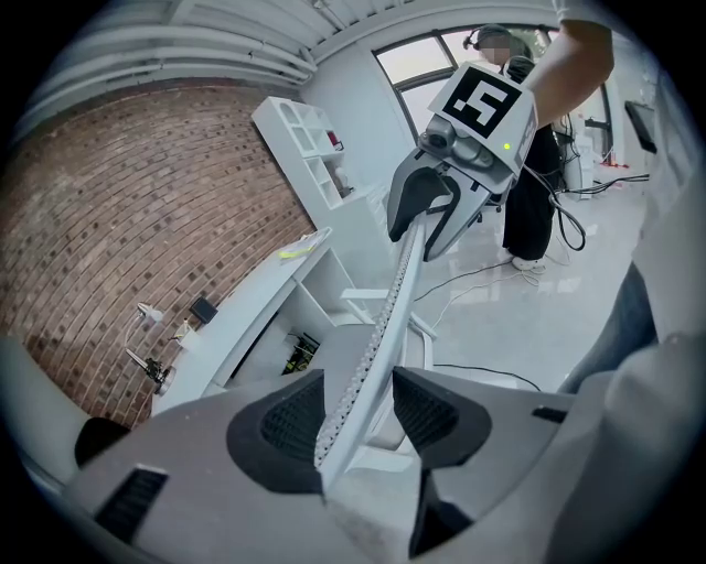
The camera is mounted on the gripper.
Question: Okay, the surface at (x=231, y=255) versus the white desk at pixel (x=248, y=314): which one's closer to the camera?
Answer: white desk at pixel (x=248, y=314)

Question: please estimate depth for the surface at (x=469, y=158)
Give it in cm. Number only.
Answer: 11

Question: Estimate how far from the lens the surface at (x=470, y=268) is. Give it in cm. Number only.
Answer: 117

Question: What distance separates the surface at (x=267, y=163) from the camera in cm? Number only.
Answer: 117

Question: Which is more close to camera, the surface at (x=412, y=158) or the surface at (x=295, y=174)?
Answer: surface at (x=412, y=158)

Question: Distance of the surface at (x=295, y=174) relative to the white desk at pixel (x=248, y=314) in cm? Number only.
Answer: 129

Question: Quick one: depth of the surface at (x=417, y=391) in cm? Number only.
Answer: 8

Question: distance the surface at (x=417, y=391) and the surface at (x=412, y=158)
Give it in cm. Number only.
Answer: 22

